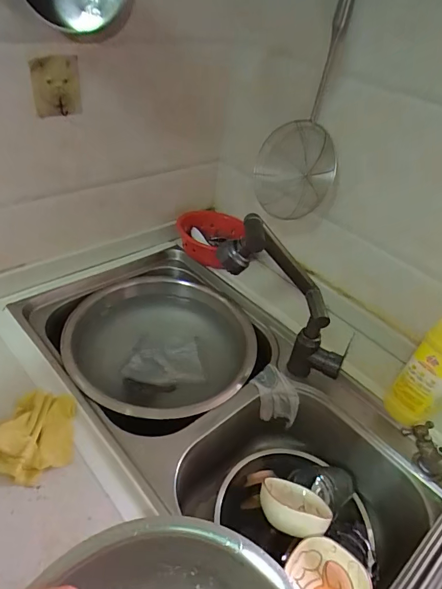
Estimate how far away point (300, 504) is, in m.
0.54
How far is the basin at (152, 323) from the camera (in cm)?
76.9
